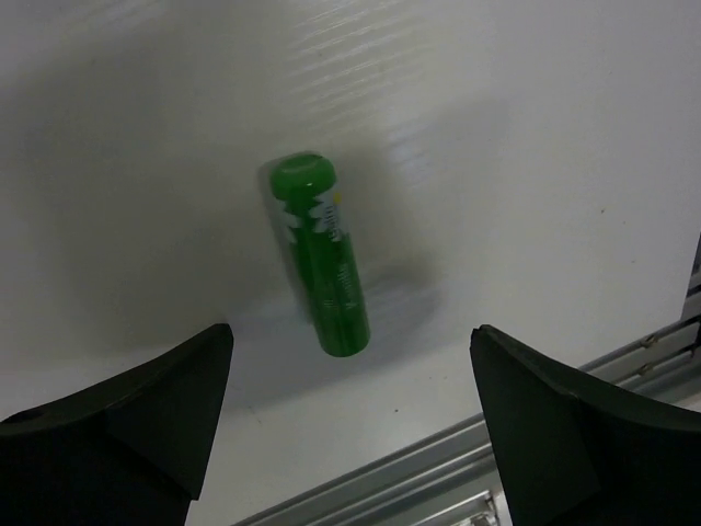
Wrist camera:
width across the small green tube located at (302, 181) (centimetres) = 1.7
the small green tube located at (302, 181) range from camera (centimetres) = 11.4
